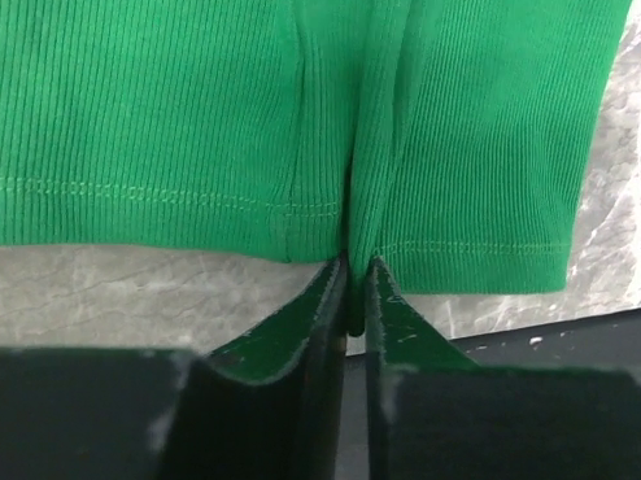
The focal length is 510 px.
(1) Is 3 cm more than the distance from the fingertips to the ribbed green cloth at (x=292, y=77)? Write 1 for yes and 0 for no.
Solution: 0
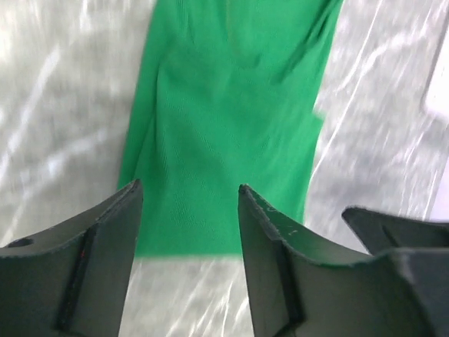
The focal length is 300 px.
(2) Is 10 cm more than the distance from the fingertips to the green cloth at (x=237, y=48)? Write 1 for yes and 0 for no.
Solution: 0
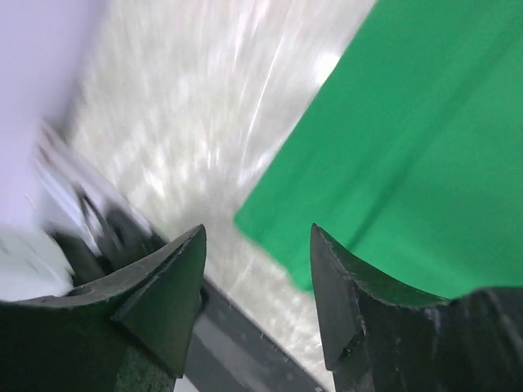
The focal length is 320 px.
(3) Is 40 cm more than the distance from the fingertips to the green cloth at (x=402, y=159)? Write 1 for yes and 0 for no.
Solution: 1
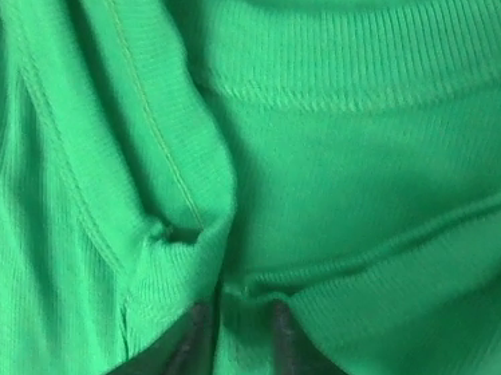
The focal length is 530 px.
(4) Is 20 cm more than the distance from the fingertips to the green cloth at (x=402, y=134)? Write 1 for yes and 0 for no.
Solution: 1
